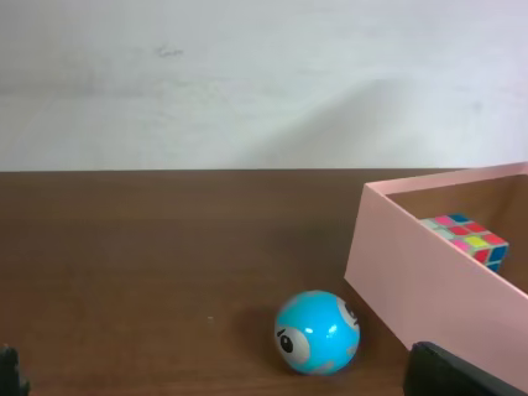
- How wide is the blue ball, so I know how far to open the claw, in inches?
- 2.1 inches
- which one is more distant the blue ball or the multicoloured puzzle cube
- The multicoloured puzzle cube
